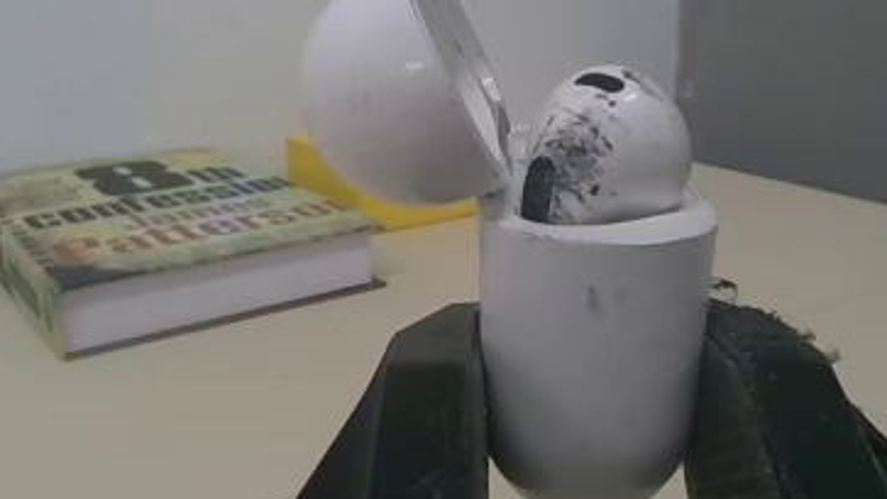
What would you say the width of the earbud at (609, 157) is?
1.3cm
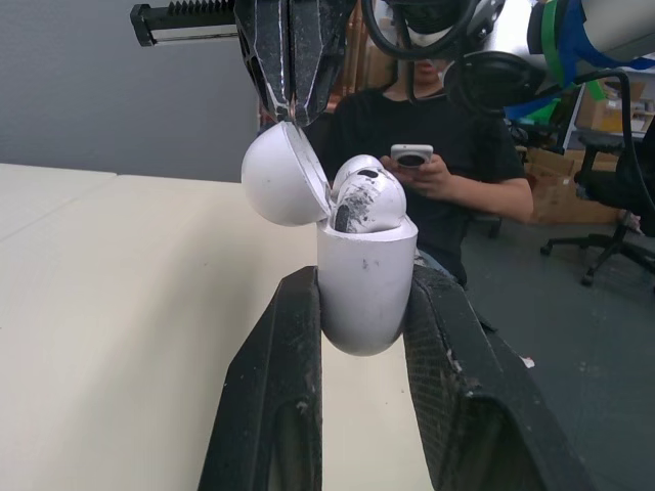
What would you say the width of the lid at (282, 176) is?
1.6cm
